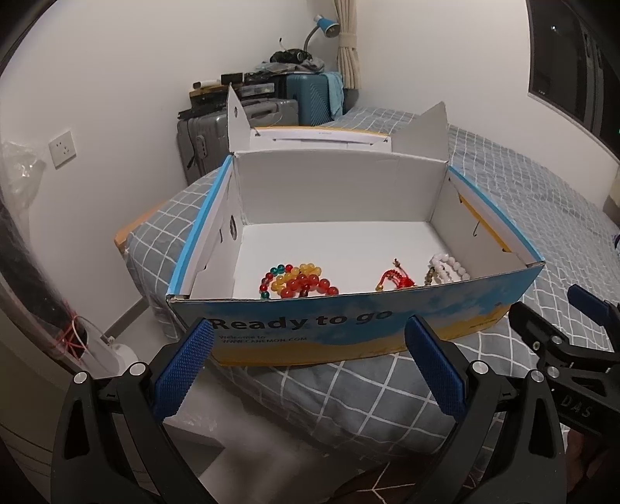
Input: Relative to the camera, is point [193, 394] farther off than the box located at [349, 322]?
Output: yes
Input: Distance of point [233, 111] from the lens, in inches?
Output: 11.8 in
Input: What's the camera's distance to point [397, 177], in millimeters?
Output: 332 mm
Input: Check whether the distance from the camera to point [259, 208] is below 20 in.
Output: yes
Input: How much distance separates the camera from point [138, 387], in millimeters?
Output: 54 mm
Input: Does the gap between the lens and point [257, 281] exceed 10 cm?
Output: yes
